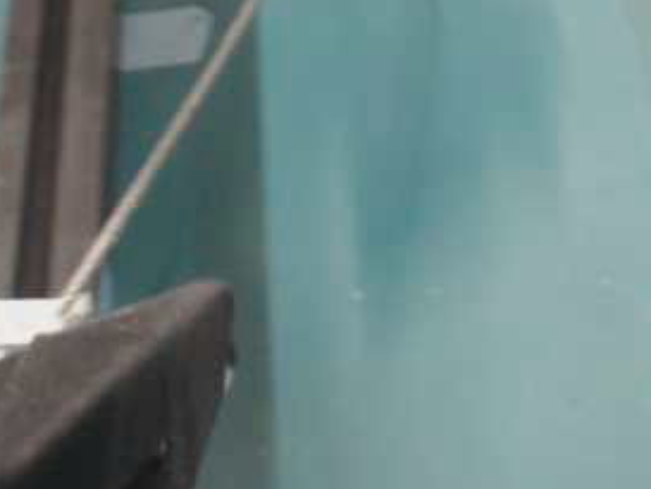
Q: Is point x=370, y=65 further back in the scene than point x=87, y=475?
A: Yes.
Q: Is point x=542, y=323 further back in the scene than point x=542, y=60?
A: No.
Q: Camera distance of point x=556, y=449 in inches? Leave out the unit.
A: 10.9
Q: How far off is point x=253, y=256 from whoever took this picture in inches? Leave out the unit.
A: 12.1
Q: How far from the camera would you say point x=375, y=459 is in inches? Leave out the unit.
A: 10.8
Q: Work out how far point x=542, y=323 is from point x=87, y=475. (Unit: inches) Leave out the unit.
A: 7.6
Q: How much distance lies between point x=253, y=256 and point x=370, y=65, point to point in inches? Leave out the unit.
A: 2.4
